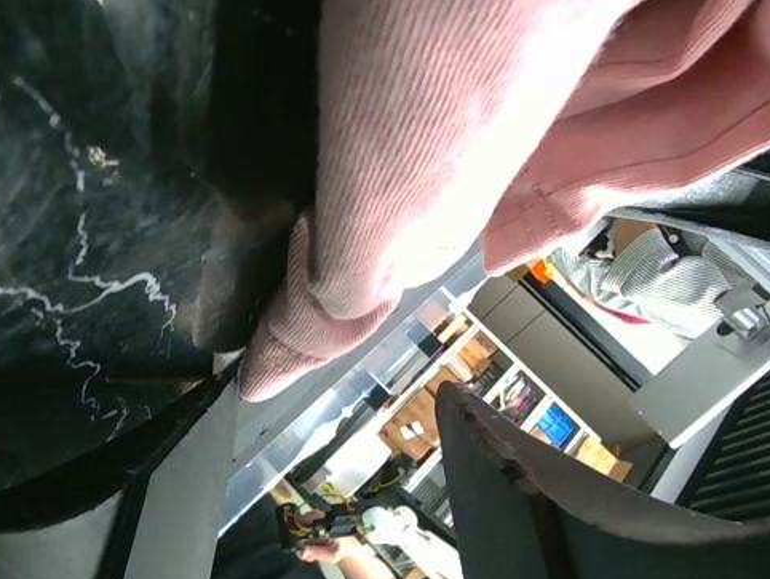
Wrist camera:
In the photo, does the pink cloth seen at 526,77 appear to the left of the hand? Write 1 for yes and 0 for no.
0
